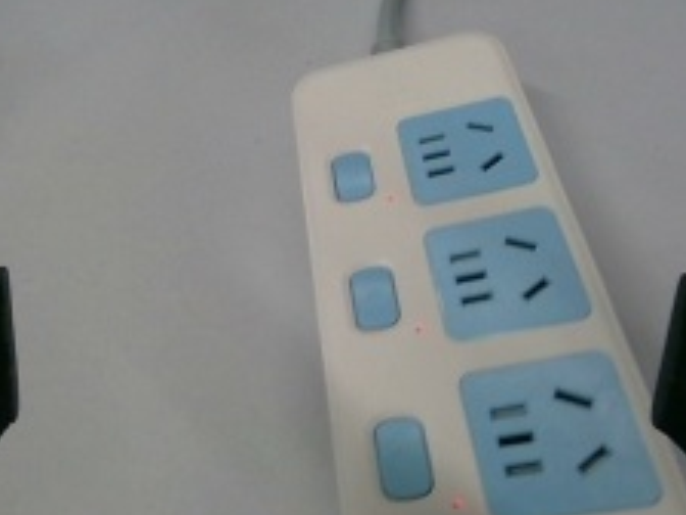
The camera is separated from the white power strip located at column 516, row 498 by 13.9 cm.
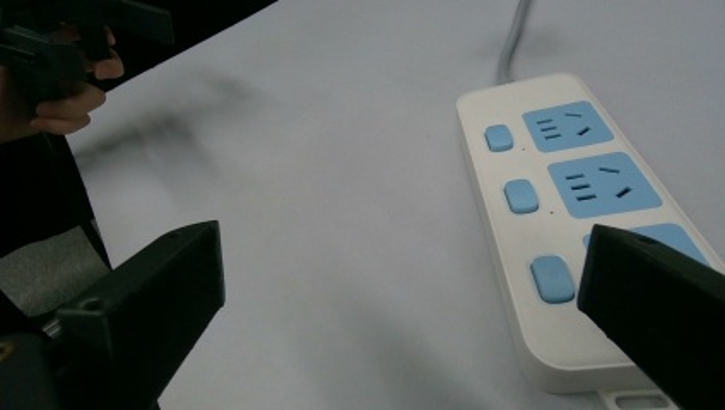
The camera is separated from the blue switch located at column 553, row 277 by 13.6 cm.
